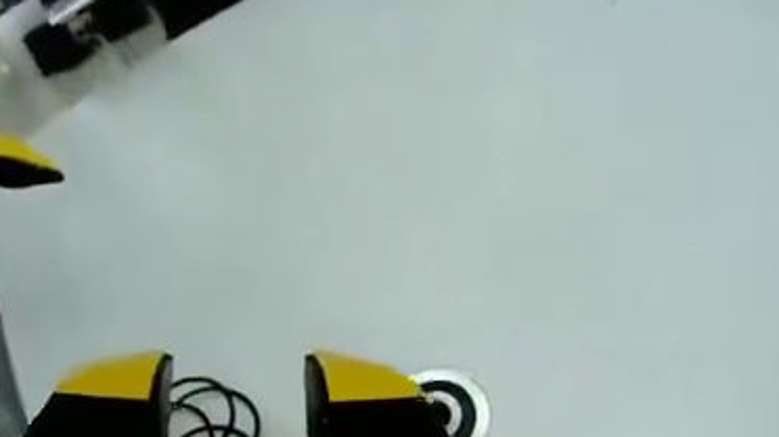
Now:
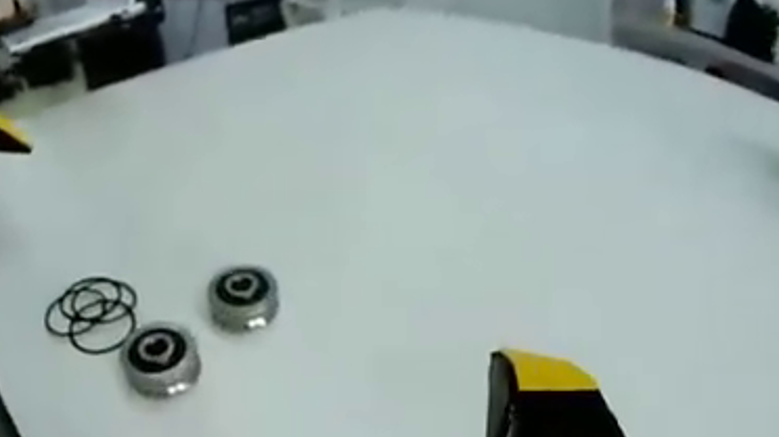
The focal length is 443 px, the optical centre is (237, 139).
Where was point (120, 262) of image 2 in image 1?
[228, 348]
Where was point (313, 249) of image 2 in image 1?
[521, 298]
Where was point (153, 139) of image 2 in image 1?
[246, 110]
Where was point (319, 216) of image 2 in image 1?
[516, 228]
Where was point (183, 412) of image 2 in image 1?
out of view
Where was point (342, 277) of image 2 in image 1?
[570, 347]
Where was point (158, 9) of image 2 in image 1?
out of view
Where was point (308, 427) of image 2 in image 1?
out of view
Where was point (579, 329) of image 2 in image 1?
out of view
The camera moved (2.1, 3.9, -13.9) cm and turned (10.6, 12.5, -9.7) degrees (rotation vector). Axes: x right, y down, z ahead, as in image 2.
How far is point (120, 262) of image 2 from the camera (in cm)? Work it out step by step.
In image 1: (228, 348)
Lens distortion: too large to triangulate
Depth ≈ 30.7 cm
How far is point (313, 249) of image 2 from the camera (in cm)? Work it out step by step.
In image 1: (521, 298)
Lens distortion: too large to triangulate
Depth ≈ 30.0 cm
